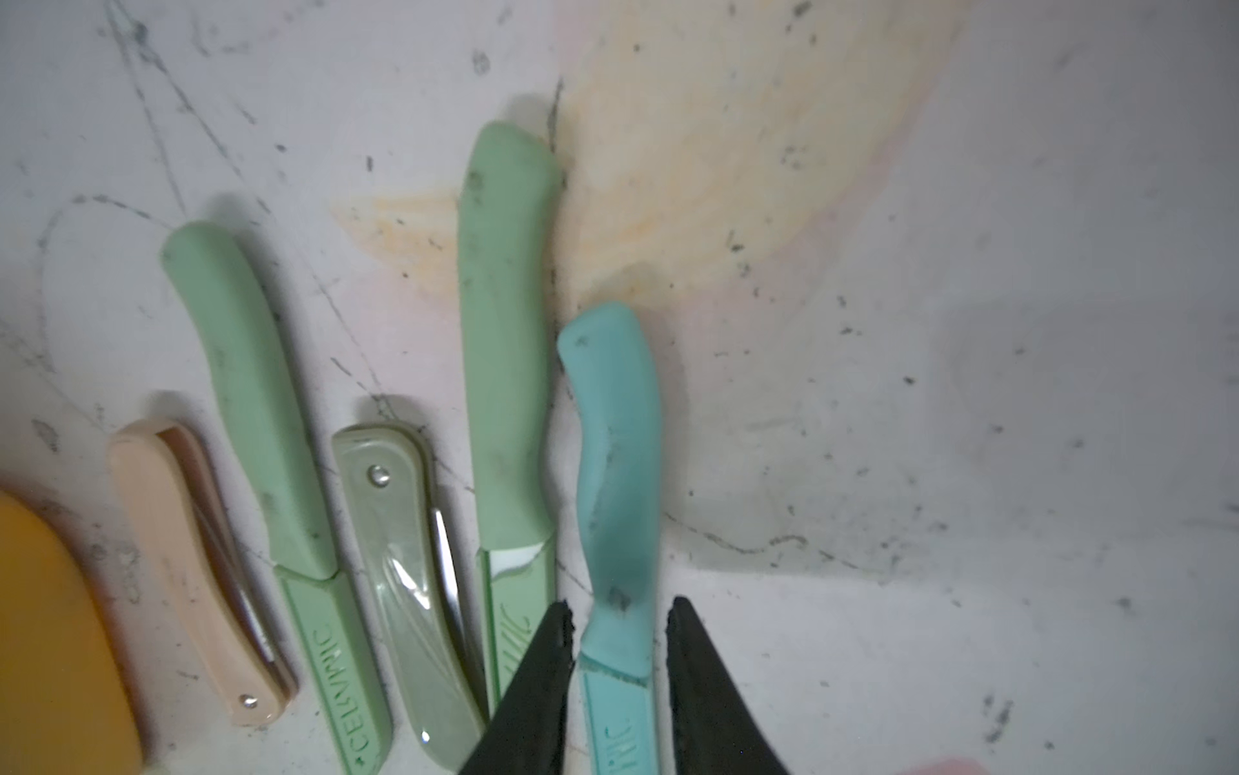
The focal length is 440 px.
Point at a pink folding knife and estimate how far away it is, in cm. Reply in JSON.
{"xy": [188, 564], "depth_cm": 12.3}
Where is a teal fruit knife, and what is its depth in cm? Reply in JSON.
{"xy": [617, 436], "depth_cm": 8.8}
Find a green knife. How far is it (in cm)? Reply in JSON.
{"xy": [510, 349], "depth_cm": 9.0}
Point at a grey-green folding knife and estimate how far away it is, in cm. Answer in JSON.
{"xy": [402, 570], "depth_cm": 11.0}
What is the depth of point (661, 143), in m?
0.083
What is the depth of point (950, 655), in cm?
10.1
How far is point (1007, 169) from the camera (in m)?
0.075
